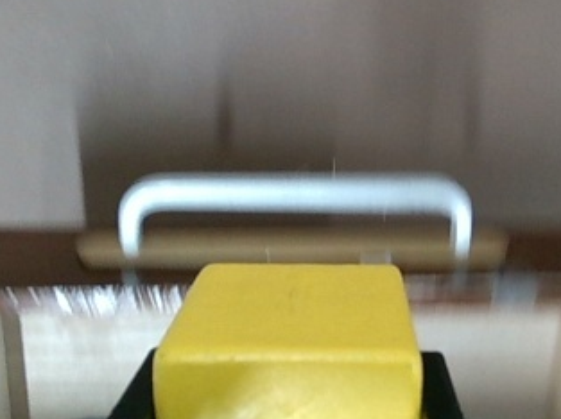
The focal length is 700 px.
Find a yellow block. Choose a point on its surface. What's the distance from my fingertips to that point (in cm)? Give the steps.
Where the fingertips would meet: pixel (301, 389), depth ≈ 16.4 cm
Yellow block: pixel (287, 407), depth ≈ 13.2 cm
Forward = object depth - fingertip depth = 13.2 - 16.4 = -3.2 cm
Right of the fingertips ≈ 0.0 cm
Down from the fingertips ≈ -0.8 cm
Total distance = √(forward² + right² + down²) = √((-3.2)² + 0.0² + (-0.8)²) = 3.3 cm
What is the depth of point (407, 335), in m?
0.140
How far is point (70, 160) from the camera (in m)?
0.466
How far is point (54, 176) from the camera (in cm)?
46.7
